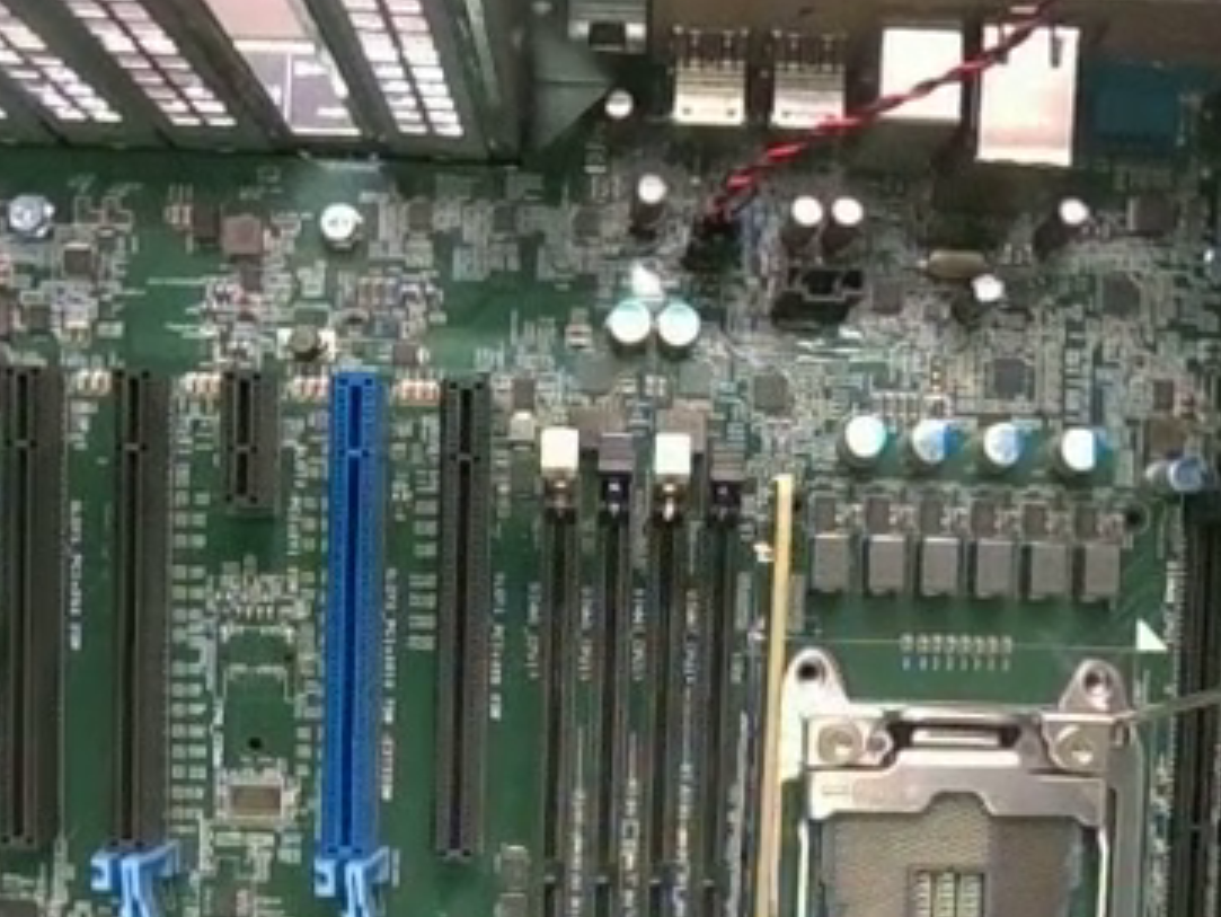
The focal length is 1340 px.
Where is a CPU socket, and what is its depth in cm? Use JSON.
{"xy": [972, 837], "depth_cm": 26.0}
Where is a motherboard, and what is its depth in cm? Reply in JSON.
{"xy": [346, 482], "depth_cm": 24.8}
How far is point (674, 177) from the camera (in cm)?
25.6
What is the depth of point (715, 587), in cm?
25.7
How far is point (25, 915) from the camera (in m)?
0.257
